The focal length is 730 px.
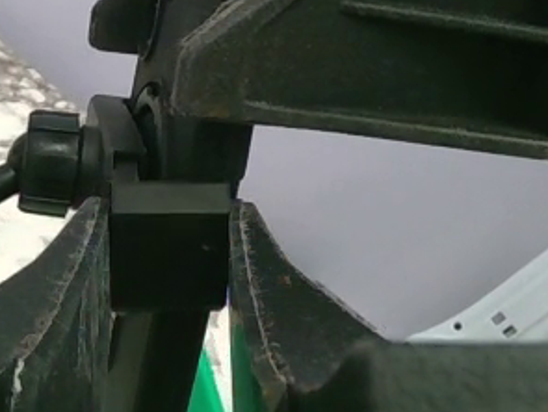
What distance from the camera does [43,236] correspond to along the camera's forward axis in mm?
596

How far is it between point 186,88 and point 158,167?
0.035 m

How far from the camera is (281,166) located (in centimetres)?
81.9

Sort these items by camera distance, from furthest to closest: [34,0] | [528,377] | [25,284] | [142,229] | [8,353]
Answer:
[34,0] > [142,229] > [25,284] > [8,353] > [528,377]

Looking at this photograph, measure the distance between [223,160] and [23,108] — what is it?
62.2 centimetres

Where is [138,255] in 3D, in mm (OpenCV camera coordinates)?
(-26, 9, 139)

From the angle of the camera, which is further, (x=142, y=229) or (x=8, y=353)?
(x=142, y=229)

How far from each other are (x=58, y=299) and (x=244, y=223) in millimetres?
43

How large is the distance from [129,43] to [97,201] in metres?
0.075

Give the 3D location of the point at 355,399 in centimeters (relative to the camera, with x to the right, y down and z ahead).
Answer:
(0.4, 1.0, 3.9)

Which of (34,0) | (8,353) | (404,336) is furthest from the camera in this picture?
(404,336)

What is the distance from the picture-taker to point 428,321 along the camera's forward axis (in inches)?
33.80

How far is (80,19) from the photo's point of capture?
2.606 feet

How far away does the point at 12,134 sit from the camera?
0.669 meters

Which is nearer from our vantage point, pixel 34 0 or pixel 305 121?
pixel 305 121

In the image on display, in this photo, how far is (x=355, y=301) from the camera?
0.866 m

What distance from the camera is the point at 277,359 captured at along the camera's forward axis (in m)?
0.074

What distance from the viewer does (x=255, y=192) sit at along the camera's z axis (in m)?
0.836

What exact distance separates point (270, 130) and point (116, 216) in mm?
678

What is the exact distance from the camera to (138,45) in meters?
0.199

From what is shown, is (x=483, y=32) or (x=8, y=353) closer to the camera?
(x=8, y=353)

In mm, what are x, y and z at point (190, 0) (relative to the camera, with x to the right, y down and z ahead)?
(-19, -45, 157)

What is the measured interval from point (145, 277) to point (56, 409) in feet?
0.179
